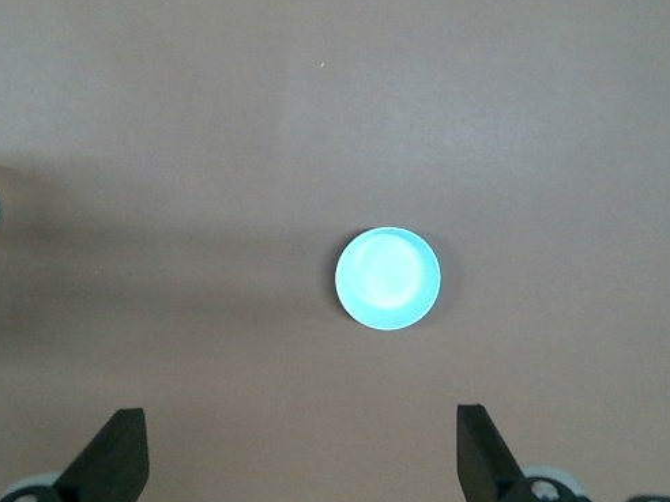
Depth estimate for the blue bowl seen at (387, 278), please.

63.2 centimetres

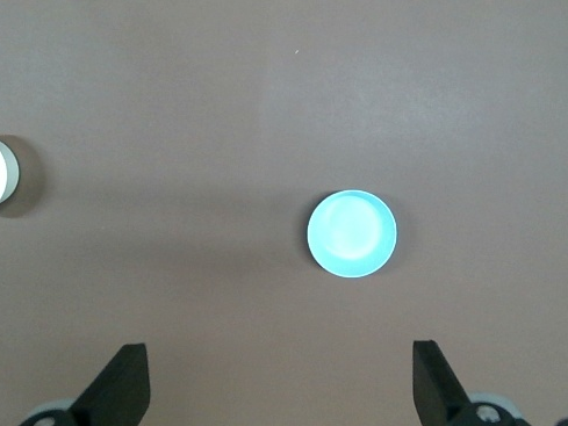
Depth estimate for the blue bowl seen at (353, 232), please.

63.2 centimetres

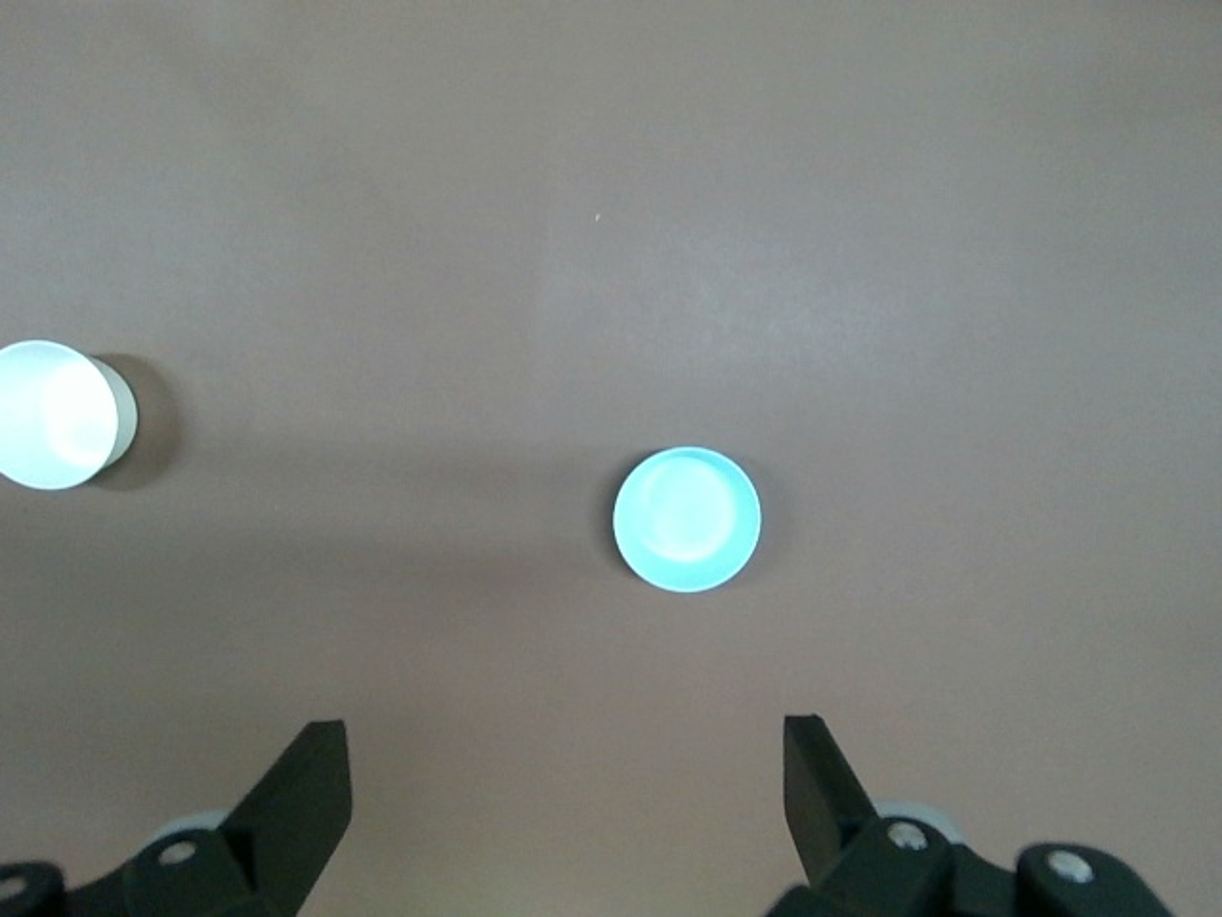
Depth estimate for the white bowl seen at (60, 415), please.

61.4 centimetres

